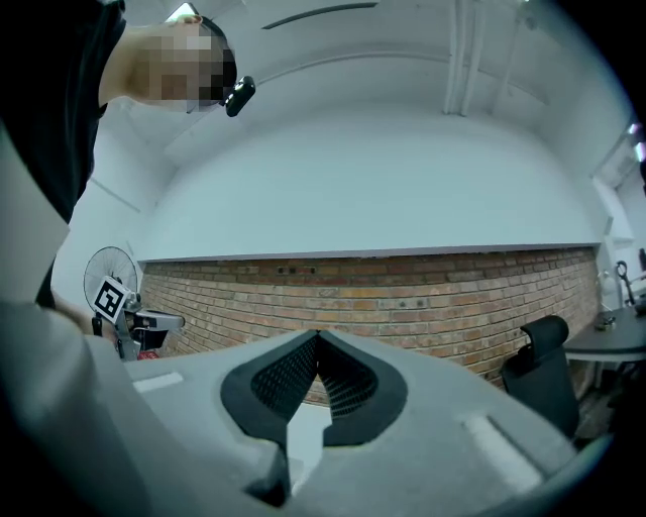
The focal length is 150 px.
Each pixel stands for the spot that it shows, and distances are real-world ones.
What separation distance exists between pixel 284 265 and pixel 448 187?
0.999m

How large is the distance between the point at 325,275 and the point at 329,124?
3.977ft

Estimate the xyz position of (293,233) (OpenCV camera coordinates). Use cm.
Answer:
(-15.0, -11.7, 74.9)

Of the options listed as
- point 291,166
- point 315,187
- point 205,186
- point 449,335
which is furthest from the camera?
point 205,186

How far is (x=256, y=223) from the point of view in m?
0.831

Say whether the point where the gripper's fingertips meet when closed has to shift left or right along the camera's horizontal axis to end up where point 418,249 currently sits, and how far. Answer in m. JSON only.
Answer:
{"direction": "right", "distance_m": 0.415}

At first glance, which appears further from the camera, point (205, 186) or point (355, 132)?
point (205, 186)

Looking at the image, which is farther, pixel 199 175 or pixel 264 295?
pixel 199 175

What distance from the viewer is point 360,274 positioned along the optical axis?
0.740m

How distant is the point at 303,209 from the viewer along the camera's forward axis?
78.3 cm

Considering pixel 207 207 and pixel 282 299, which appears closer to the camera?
pixel 282 299

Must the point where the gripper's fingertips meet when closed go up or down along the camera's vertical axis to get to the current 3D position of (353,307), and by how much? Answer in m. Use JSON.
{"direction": "down", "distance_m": 0.187}

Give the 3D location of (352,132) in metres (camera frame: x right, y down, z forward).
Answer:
(0.216, -0.911, 0.922)

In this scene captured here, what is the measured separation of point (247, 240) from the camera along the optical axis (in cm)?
80.8

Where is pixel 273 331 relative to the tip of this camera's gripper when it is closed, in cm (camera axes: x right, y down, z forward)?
(-26.2, 34.8, 64.1)

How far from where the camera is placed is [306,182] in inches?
33.30

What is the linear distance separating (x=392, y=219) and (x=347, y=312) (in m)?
0.479

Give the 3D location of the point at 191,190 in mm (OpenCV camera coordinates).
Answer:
(-1349, -683, 1193)

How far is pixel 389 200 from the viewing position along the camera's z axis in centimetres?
67.7

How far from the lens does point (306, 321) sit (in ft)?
2.388

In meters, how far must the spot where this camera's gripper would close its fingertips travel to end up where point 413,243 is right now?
0.624

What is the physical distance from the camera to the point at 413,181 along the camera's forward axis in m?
0.678

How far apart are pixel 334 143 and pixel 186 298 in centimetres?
167.3

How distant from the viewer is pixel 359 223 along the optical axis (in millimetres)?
676

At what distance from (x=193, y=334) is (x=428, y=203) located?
1724 mm

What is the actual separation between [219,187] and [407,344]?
165.8 cm

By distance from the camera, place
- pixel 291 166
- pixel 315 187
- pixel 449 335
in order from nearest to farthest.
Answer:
1. pixel 449 335
2. pixel 315 187
3. pixel 291 166
